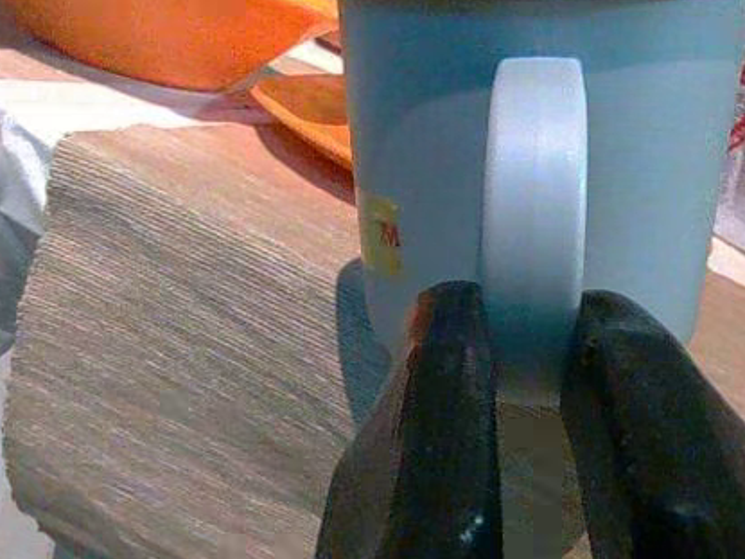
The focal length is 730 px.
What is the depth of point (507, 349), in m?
0.095
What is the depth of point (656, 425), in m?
0.068
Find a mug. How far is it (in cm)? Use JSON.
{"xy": [541, 90], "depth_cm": 9.8}
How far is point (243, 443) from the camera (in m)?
0.219
